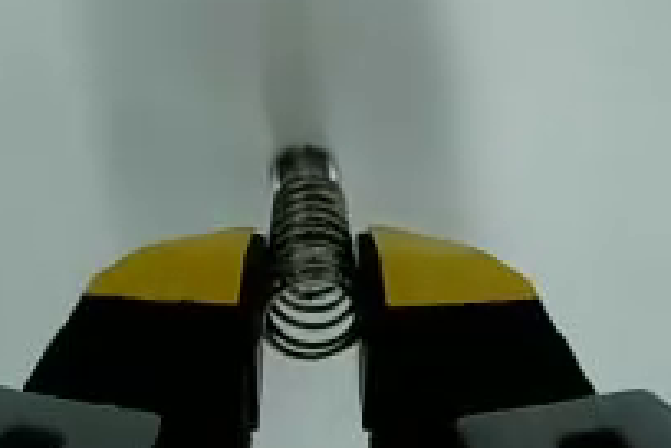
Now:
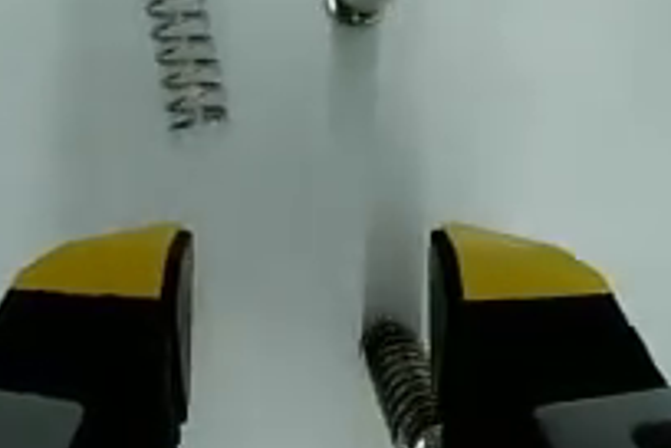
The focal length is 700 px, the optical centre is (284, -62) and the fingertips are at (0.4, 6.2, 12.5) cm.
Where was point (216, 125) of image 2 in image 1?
out of view
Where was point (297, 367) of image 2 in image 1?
[200, 199]
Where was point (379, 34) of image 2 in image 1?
out of view
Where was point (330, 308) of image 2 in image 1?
[229, 130]
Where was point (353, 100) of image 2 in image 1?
out of view
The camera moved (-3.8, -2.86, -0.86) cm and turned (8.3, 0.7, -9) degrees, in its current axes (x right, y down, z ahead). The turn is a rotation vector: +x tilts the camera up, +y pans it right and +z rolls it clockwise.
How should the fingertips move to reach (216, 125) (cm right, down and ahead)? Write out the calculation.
In image 1: out of view, so can't triangulate
Estimated depth: about 17.3 cm
Right of the camera: about -1.7 cm
Down from the camera: about 4.8 cm
From the fingertips = (right, down, depth) - fingertips = (-1.7, 4.8, 17.3) - (0.4, 6.2, 12.5) = (-2.1, -1.4, 4.8) cm
Between the fingers? no
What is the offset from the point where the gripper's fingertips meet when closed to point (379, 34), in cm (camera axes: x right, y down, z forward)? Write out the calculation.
In image 1: out of view, so can't triangulate
Estimated depth: about 17.9 cm
Right of the camera = (x - centre x) * depth / focal length = (379 - 284) * 17.9 / 700 = 2.4 cm
Down from the camera = (y - centre y) * depth / focal length = (34 - (-62)) * 17.9 / 700 = 2.5 cm
From the fingertips = (right, down, depth) - fingertips = (2.4, 2.5, 17.9) - (0.4, 6.2, 12.5) = (2.0, -3.7, 5.4) cm
Between the fingers? no
